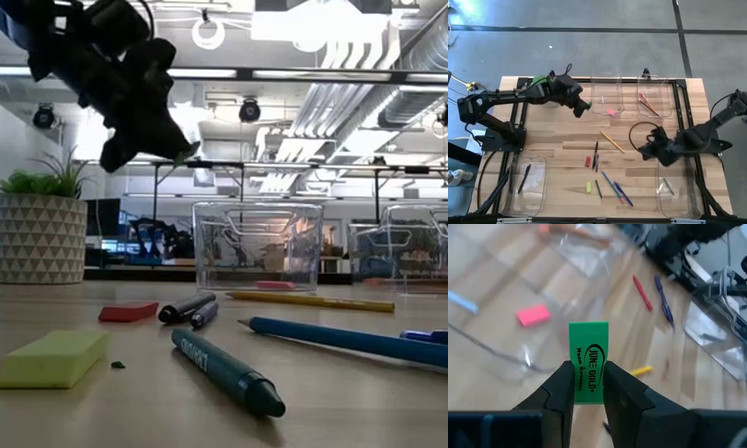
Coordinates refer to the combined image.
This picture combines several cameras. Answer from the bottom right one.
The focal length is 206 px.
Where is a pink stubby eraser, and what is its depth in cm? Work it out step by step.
Pixel: (533, 316)
Edge pixels: (517, 321), (549, 311)
Size in pixels = √((549 - 517)² + (321 - 311)²) = 34 px
Physical size ≈ 5.0 cm
Distance from the camera = focal length · physical size / size in pixels = 206 · 5.0 / 34 = 30.3 cm
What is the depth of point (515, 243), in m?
0.326
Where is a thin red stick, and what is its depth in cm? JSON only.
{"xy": [641, 292], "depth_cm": 44.0}
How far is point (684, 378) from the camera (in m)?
0.405
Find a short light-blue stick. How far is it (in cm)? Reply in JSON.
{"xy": [460, 301], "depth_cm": 25.2}
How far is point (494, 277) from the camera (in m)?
0.286
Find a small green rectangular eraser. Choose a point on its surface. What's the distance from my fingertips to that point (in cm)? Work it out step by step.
Where the fingertips would meet: pixel (590, 372), depth ≈ 11.0 cm
Small green rectangular eraser: pixel (588, 362), depth ≈ 10.0 cm
Forward = object depth - fingertip depth = 10.0 - 11.0 = -1.0 cm
Right of the fingertips ≈ -0.2 cm
Down from the fingertips ≈ -0.6 cm
Straight-line distance = √(forward² + right² + down²) = √((-1.0)² + (-0.2)² + (-0.6)²) = 1.2 cm
